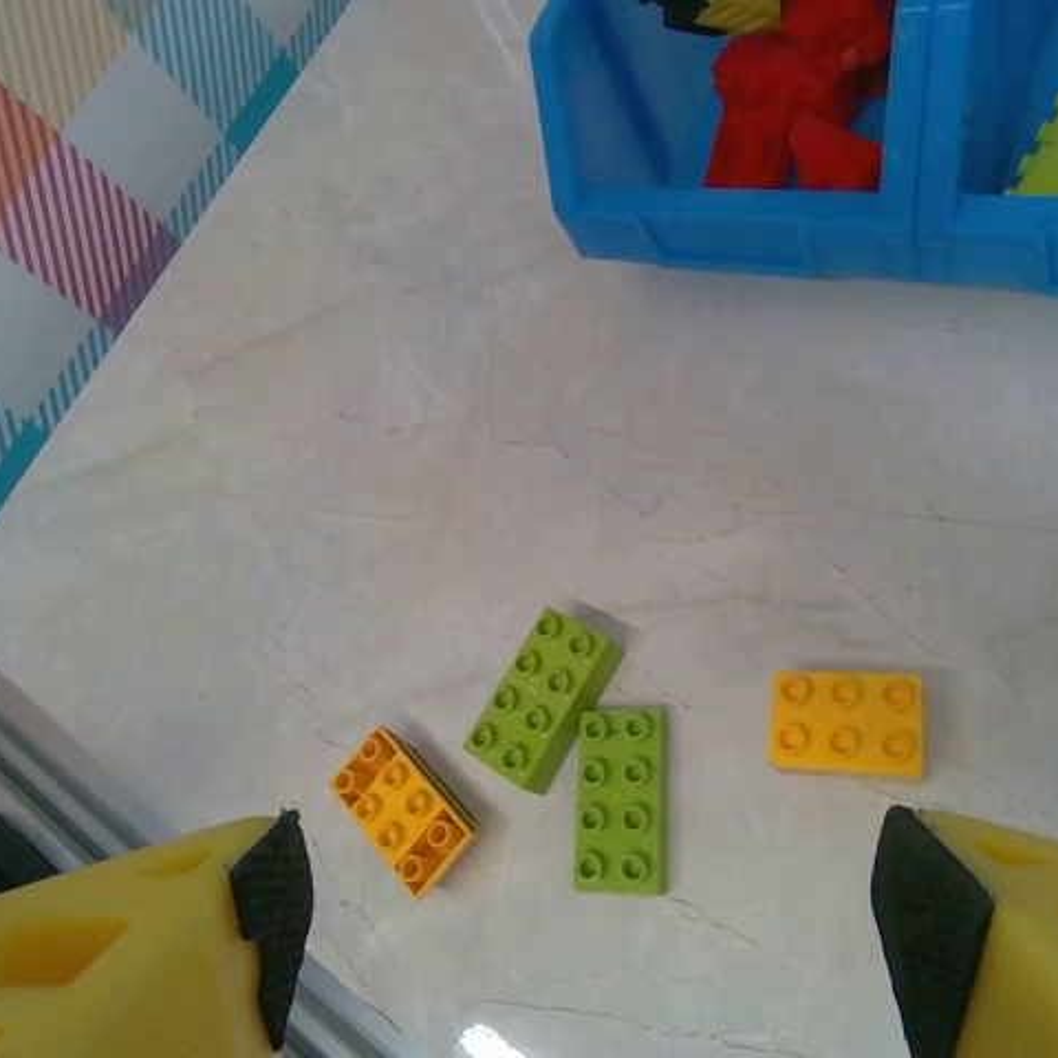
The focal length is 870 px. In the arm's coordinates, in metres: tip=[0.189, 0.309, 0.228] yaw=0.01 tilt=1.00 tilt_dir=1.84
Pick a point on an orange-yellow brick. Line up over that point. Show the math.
Orange-yellow brick: at (847, 721)
Where the gripper would land: (849, 940)
Error right in the image ~ 0.012 m
Error up in the image ~ 0.063 m
Image right, in the arm's axes = (cos(yaw), sin(yaw)) = (cos(0.01), sin(0.01)) = (1.000, 0.010)
Image up, in the arm's axes = (-sin(yaw), cos(yaw)) = (-0.010, 1.000)
Move = error right * image right + error up * image up = 0.012 * (1.000, 0.010) + 0.063 * (-0.010, 1.000) = (0.011, 0.063) m
Target = tip + move = (0.189, 0.309) + (0.011, 0.063) = (0.200, 0.372) m
Length of the move = sqrt(0.011**2 + 0.063**2) = 0.064 m
Lined up to begin with (within 0.02 m)? 0.064 >= 0.02, so no
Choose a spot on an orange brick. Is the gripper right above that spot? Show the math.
Orange brick: at (404, 812)
Where the gripper would land: (849, 940)
Error right in the image ~ -0.153 m
Error up in the image ~ 0.048 m
Image right, in the arm's axes = (cos(yaw), sin(yaw)) = (cos(0.01), sin(0.01)) = (1.000, 0.010)
Image up, in the arm's axes = (-sin(yaw), cos(yaw)) = (-0.010, 1.000)
Move = error right * image right + error up * image up = -0.153 * (1.000, 0.010) + 0.048 * (-0.010, 1.000) = (-0.153, 0.046) m
Target = tip + move = (0.189, 0.309) + (-0.153, 0.046) = (0.036, 0.355) m
Length of the move = sqrt((-0.153)**2 + 0.046**2) = 0.160 m
Lined up (within 0.02 m)? 0.160 >= 0.02, so no
